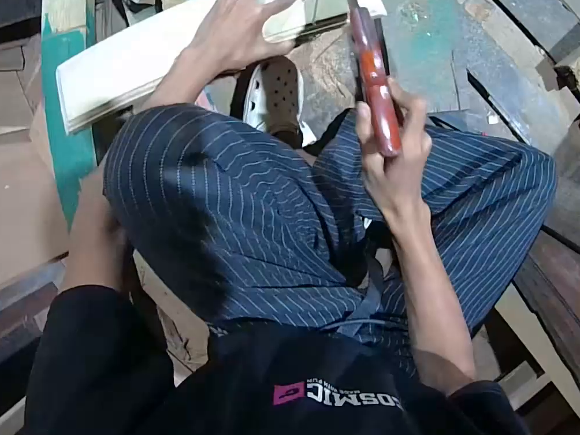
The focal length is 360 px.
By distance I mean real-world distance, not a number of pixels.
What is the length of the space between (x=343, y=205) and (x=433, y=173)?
5.68 inches

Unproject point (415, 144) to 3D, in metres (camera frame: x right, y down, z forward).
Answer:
(0.110, -0.063, 0.294)

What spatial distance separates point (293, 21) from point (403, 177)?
242 millimetres

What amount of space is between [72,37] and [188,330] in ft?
2.085

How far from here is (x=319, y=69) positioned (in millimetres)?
615

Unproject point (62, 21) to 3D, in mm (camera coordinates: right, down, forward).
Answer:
(-427, -328, 472)

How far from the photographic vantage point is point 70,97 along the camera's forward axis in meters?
0.410

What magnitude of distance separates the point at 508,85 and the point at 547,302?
0.403 m

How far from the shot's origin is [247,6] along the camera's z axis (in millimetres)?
359

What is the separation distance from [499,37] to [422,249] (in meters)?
0.490

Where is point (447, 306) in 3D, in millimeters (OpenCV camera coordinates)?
(170, 104, 358)

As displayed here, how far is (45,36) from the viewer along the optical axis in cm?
46.8

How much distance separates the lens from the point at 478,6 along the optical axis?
1.738 feet

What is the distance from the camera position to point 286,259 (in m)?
0.350

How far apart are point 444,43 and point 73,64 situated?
1.860ft

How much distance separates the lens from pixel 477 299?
0.461m

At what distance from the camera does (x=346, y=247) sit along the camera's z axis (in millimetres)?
533

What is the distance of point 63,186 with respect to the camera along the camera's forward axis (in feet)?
1.845
